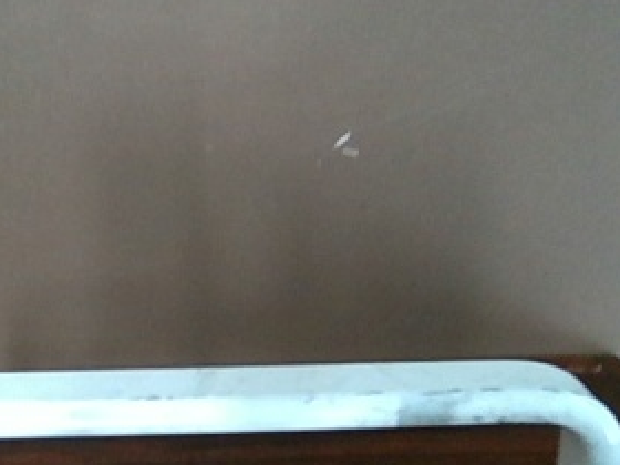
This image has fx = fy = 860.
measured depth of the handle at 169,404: 16 centimetres
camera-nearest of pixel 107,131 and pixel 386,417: Pixel 386,417
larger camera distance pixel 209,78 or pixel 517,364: Pixel 209,78
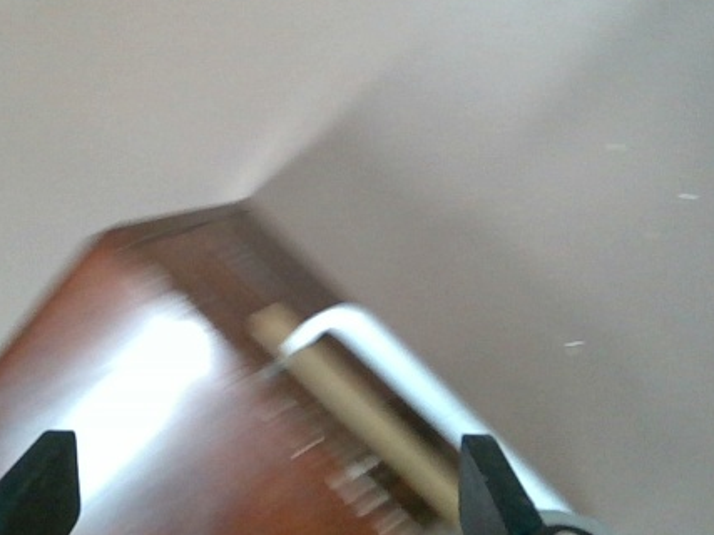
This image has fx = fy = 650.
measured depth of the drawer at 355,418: 31 centimetres
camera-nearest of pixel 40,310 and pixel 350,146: Pixel 40,310
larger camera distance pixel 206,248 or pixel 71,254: Pixel 71,254
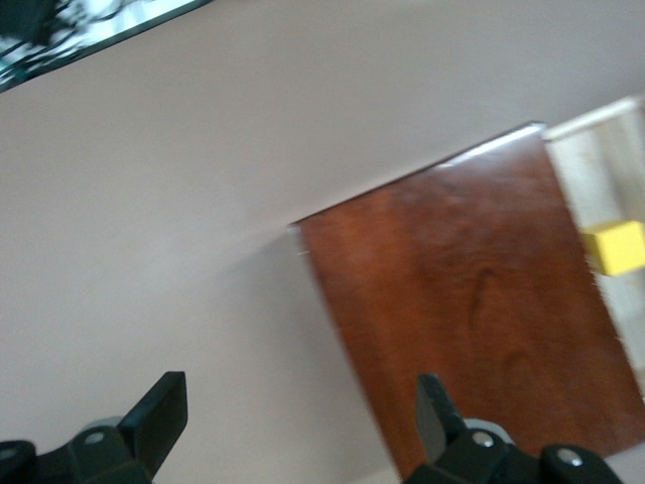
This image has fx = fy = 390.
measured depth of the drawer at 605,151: 56 centimetres
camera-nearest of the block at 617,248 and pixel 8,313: The block at 617,248
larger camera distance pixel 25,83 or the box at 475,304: Pixel 25,83
